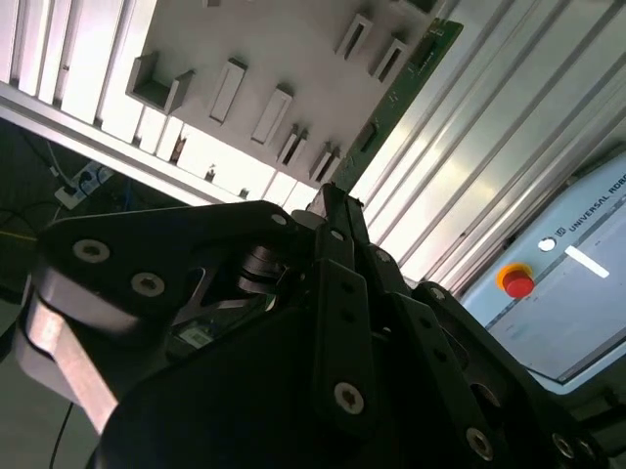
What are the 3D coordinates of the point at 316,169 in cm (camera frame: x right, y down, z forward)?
(0.5, -5.9, 36.9)

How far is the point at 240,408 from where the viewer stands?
62mm

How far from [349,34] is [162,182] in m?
0.240

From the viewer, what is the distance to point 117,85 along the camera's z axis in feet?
1.190

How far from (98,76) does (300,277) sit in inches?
13.76

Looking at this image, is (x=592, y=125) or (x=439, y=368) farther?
(x=592, y=125)

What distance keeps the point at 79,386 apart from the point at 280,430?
0.128 feet

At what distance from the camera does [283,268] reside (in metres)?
0.116

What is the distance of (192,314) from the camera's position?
0.098 meters

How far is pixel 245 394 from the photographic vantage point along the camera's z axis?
6.4cm

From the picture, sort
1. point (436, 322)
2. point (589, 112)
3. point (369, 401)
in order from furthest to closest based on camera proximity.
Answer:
point (589, 112) > point (436, 322) > point (369, 401)

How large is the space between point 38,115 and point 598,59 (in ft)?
1.734

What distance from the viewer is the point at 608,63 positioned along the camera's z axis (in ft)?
1.116

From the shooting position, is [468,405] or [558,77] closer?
[468,405]

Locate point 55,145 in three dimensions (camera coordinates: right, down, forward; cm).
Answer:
(-83.2, -28.1, 124.5)

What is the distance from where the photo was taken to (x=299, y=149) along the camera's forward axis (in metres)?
0.361

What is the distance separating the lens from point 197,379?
0.063 metres

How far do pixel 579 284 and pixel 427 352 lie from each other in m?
0.447

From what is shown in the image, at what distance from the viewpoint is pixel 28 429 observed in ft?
4.470

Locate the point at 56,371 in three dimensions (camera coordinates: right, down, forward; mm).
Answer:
(-53, 29, 79)

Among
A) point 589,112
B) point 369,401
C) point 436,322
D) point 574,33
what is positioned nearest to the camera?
point 369,401

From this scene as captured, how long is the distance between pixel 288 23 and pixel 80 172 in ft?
4.001

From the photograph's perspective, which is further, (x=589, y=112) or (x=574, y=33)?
(x=589, y=112)
